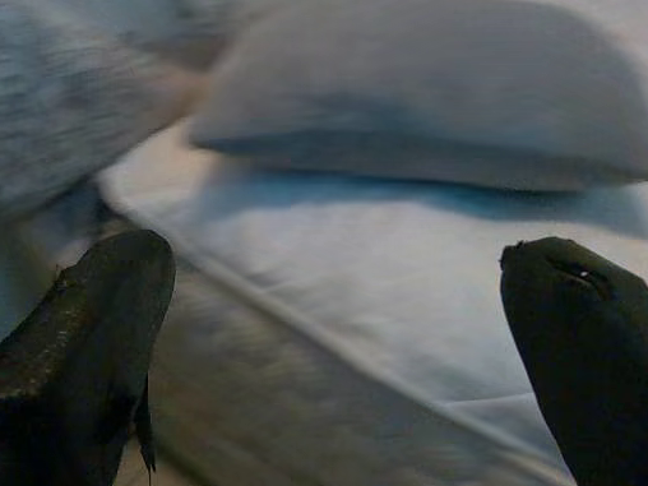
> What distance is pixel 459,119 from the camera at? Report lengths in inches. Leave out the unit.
15.7
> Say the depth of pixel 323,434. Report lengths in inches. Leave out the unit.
19.9
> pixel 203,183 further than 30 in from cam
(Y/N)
N
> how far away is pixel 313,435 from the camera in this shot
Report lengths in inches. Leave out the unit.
20.5
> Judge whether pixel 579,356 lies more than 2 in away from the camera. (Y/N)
Y
